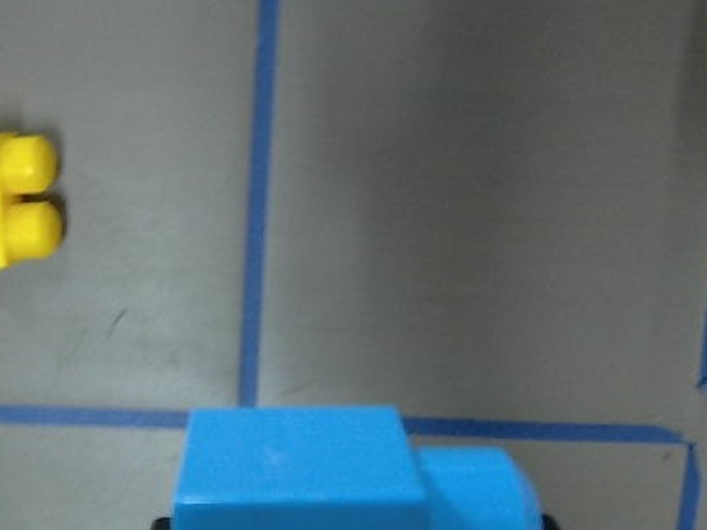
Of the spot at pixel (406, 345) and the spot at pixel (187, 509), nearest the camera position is the spot at pixel (187, 509).
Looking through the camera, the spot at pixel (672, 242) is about 16.9 inches away.
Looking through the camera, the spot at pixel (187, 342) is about 16.6 inches away.
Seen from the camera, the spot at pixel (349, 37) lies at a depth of 15.7 inches.
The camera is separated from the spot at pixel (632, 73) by 16.2 inches.
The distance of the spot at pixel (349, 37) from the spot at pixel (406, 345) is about 6.3 inches.
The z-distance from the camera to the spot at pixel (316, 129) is 16.0 inches.
